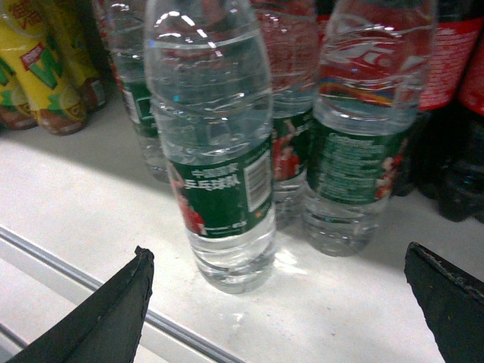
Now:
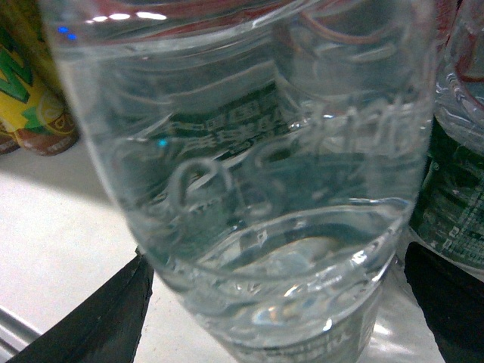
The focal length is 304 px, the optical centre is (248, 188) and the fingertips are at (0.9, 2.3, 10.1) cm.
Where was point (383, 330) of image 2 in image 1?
[290, 260]
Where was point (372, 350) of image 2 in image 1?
[279, 270]
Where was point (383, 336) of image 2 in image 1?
[289, 263]
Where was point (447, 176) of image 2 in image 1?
[320, 144]
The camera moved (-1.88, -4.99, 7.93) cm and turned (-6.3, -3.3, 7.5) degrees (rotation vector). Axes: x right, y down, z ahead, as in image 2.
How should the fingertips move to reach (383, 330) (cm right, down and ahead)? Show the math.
Match in image 1: (290, 260)
Lens distortion: small
With the camera's turn undone = (290, 260) rotated by (6.3, 3.3, -7.5) degrees = (314, 219)
Parallax in y = 219 − 330 = -111 px
Pixels from centre = 219 − 188 = 31 px
Depth = (focal length × move down − pixels from centre × move ahead) ÷ parallax = (304 × (-4.99) − 31 × 7.93) ÷ (-111) = (-1516.96 − 245.83) ÷ (-111) = -1762.79 ÷ (-111) = 15.9 cm
Right of the camera = (x − centre x) × depth ÷ focal length = (383 − 248) × 15.9 ÷ 304 = 7.1 cm
Down from the camera = (y − centre y) × depth ÷ focal length = (330 − 188) × 15.9 ÷ 304 = 7.4 cm
Offset = (right, down, depth) − fingertips = (7.1, 7.4, 15.9) − (0.9, 2.3, 10.1) = (6.2, 5.1, 5.8) cm
Between the fingers? no
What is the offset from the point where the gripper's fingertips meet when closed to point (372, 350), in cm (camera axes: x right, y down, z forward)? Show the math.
Match in image 1: (279, 270)
Lens distortion: small
With the camera's turn undone = (279, 270) rotated by (6.3, 3.3, -7.5) degrees = (304, 230)
Parallax in y = 230 − 350 = -120 px
Pixels from centre = 230 − 188 = 42 px
Depth = (focal length × move down − pixels from centre × move ahead) ÷ parallax = (304 × (-4.99) − 42 × 7.93) ÷ (-120) = (-1516.96 − 333.06) ÷ (-120) = -1850.02 ÷ (-120) = 15.4 cm
Right of the camera = (x − centre x) × depth ÷ focal length = (372 − 248) × 15.4 ÷ 304 = 6.3 cm
Down from the camera = (y − centre y) × depth ÷ focal length = (350 − 188) × 15.4 ÷ 304 = 8.2 cm
Offset = (right, down, depth) − fingertips = (6.3, 8.2, 15.4) − (0.9, 2.3, 10.1) = (5.4, 5.9, 5.3) cm
Between the fingers? no
